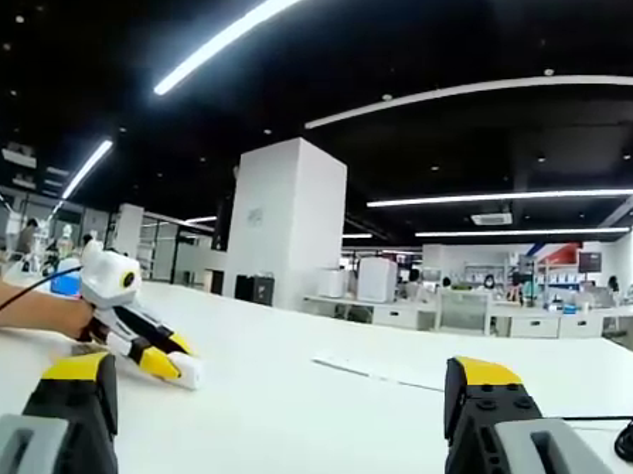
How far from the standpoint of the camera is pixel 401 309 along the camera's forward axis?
7.846 ft

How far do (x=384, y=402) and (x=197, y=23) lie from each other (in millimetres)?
2711

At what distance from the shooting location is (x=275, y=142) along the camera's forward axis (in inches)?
152.61

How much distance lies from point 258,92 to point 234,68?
42.4cm

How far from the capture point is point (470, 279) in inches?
214.66

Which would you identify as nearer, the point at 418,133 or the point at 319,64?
the point at 319,64

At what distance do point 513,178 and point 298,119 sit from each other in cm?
338.9

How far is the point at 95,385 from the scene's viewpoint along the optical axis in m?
0.069

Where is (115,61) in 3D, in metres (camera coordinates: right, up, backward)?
(-1.986, 1.811, -2.142)

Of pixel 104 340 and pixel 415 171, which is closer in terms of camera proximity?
pixel 104 340

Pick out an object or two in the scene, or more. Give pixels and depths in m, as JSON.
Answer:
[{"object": "white strip", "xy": [377, 374], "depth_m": 0.454}, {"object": "bench", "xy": [292, 453], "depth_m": 0.201}, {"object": "white adapter", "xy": [190, 377], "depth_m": 0.298}]

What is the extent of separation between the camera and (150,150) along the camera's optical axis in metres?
4.078

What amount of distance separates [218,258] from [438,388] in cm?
393.4

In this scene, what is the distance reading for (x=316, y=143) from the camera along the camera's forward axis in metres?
3.858

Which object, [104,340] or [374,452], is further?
[104,340]

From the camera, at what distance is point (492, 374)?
9.3 centimetres

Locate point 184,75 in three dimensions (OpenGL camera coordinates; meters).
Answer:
(-1.163, 1.487, -2.256)

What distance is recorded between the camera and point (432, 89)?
2.493m
